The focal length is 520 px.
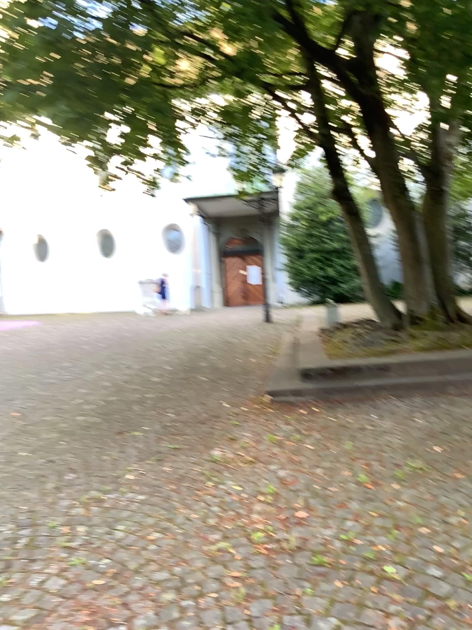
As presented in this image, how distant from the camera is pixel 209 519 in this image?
2.81m

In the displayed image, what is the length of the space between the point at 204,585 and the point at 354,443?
1.91 m

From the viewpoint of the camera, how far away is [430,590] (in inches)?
79.4

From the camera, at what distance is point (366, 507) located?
278 cm

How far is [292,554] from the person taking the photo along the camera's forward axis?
94.2 inches

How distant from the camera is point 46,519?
2959 mm

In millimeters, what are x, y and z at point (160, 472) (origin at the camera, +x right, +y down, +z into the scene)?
(-508, 1110, 3531)

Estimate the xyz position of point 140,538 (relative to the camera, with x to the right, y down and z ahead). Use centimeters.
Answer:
(-48, 117, 265)

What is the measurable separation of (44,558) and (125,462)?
1233 mm

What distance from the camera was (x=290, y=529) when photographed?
8.61 feet

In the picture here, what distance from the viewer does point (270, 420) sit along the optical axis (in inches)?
180

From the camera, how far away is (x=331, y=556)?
2.34 metres

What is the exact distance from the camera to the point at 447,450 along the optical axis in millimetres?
3492

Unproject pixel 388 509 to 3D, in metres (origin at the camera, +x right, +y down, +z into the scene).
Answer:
(0.80, 1.05, 2.72)
